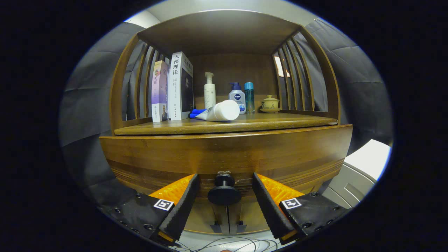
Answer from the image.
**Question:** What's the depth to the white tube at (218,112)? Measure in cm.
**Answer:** Approx. 17.9 cm.

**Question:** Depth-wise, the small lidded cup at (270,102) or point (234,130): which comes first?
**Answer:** Point (234,130).

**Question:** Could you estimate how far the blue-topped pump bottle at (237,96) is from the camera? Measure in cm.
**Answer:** Approx. 39.0 cm.

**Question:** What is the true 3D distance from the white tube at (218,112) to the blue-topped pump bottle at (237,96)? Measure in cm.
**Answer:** Approx. 24.2 cm.

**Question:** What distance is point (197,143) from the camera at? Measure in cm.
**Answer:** Approx. 13.7 cm.

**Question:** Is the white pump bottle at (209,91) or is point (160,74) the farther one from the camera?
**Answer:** The white pump bottle at (209,91).

